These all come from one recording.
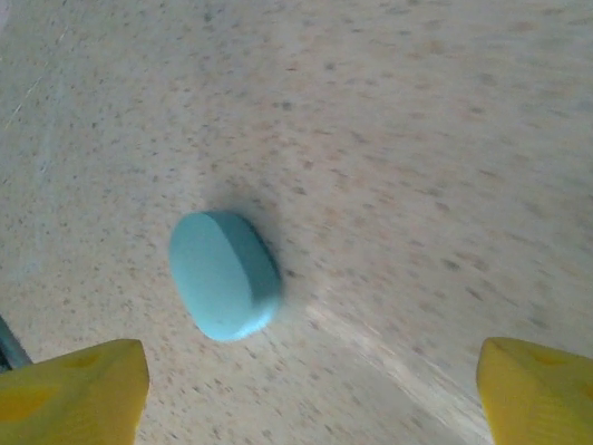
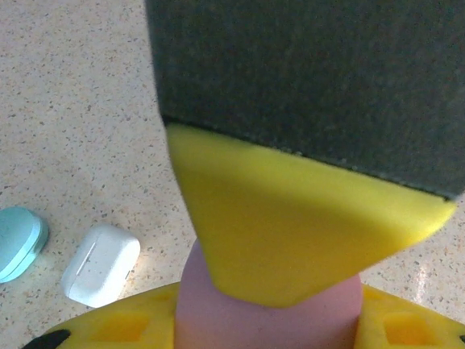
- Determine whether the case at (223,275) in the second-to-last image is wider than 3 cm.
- yes
